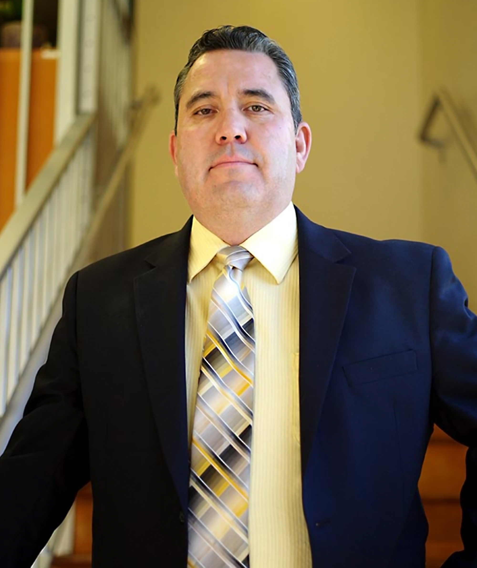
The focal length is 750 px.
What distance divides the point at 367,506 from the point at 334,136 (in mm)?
2913

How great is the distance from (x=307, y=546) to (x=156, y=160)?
9.77 ft

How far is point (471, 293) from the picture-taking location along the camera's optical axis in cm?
304

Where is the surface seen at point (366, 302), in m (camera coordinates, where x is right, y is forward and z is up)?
(0.21, 1.21, -0.03)

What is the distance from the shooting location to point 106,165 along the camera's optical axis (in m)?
3.39

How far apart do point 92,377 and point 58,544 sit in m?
1.00

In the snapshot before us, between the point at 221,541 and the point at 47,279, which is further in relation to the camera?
the point at 47,279

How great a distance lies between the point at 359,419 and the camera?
1.12 meters

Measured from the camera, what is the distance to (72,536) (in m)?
2.14

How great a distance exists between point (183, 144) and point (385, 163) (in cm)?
259

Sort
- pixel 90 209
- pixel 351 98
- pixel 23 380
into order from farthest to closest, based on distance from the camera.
1. pixel 351 98
2. pixel 90 209
3. pixel 23 380

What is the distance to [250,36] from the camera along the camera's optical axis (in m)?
1.35

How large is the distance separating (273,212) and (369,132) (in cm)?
262

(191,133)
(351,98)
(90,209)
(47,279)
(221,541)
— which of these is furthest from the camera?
(351,98)

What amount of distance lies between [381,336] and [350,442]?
176mm

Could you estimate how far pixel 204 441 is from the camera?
1.13 m

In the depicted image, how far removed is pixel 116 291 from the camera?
1296mm

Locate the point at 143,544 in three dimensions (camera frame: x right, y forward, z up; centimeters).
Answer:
(-14, 112, -39)

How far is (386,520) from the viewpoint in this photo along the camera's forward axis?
3.59ft

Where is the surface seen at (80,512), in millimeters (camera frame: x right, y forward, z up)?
(-457, 2158, -663)

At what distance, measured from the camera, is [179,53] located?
3895mm

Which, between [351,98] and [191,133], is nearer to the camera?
[191,133]

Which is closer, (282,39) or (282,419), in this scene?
(282,419)
